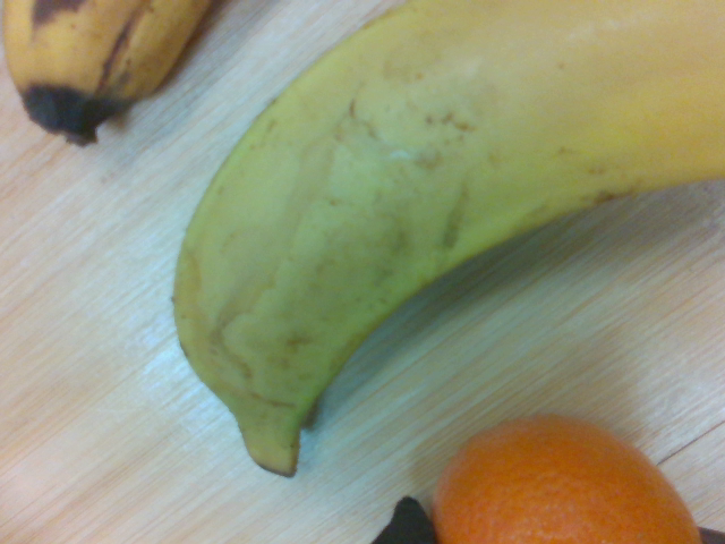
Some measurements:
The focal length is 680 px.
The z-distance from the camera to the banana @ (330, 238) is 10.8 centimetres.
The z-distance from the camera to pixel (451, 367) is 14.7 centimetres.
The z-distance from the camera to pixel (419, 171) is 10.3 centimetres.
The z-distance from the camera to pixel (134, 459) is 15.0 centimetres.
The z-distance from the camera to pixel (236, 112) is 13.9 centimetres.
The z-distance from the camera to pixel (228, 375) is 12.2 centimetres.
